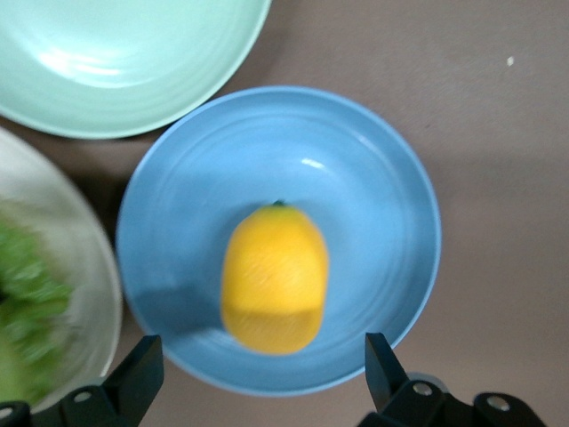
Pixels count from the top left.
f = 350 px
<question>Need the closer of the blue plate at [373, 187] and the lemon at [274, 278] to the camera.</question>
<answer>lemon</answer>
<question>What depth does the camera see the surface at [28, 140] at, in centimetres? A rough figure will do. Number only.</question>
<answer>22</answer>
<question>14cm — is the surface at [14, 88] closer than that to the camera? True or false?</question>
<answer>False.</answer>
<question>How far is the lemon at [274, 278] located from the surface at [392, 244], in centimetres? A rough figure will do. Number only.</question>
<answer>9</answer>
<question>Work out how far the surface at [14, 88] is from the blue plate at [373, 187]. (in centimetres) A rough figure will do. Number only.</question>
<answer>22</answer>
